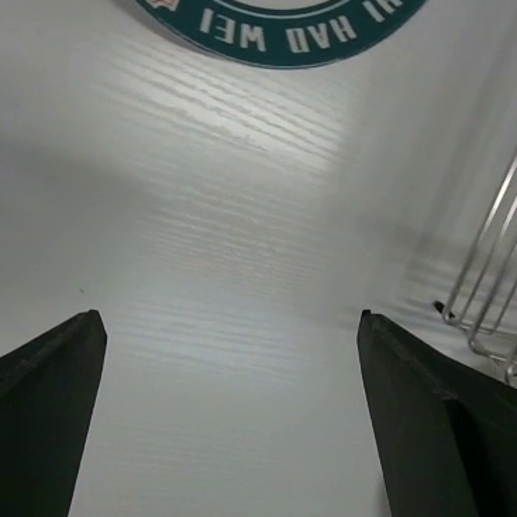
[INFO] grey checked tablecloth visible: no
